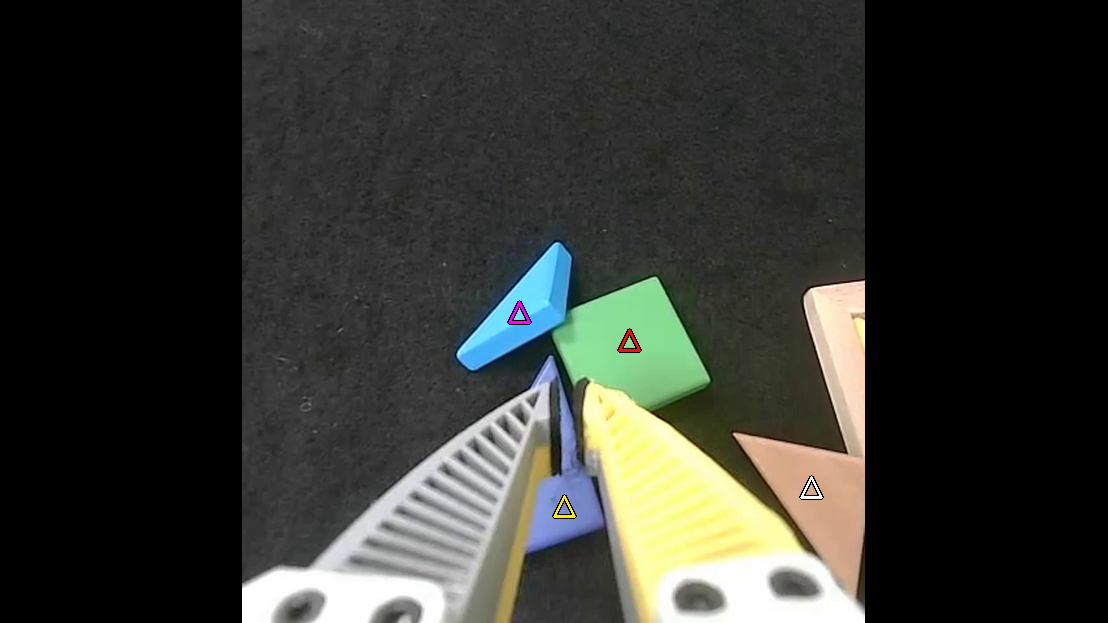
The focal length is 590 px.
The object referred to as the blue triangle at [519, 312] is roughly 4.0 cm long.
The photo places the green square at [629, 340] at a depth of 16.8 cm.
